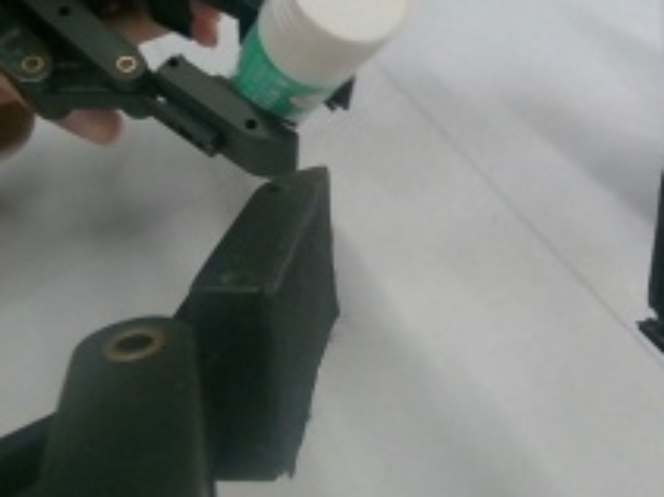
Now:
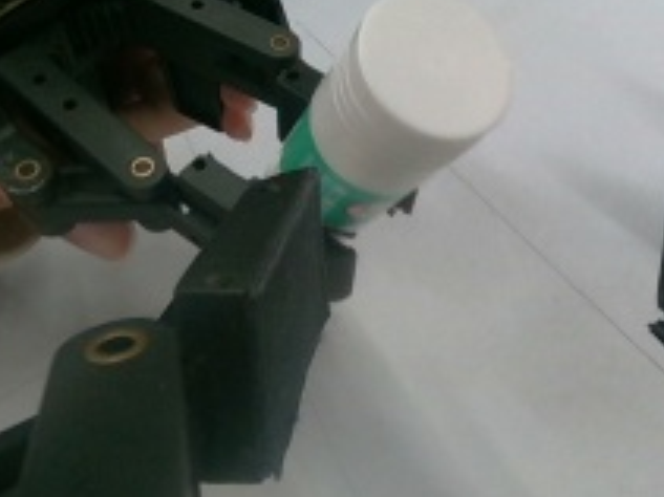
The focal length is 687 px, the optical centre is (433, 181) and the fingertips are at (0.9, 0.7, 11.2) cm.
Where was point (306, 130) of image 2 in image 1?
[256, 37]
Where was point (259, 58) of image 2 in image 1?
out of view
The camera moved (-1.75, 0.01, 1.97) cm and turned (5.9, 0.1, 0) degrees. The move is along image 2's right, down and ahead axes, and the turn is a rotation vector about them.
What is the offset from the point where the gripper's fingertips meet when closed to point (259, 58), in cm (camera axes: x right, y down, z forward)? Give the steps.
In image 1: out of view, so can't triangulate
Depth ≈ 16.8 cm
Right of the camera = (x − centre x) × depth / focal length = (259 − 433) × 16.8 / 687 = -4.3 cm
Down from the camera = (y − centre y) × depth / focal length = (58 − 181) × 16.8 / 687 = -3.0 cm
From the fingertips = (right, down, depth) − fingertips = (-4.3, -3.0, 16.8) − (0.9, 0.7, 11.2) = (-5.2, -3.7, 5.6) cm
Between the fingers? no
